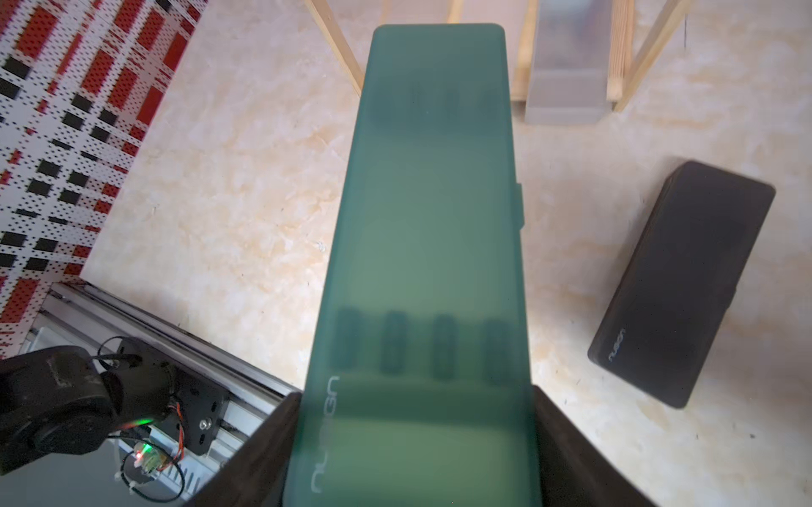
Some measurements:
distance camera to the black case seen at (681, 281) (cm): 24.3
the dark green case seen at (431, 219) depth (from camera) (cm): 11.0
the black case seen at (681, 281) measured length (cm): 20.1
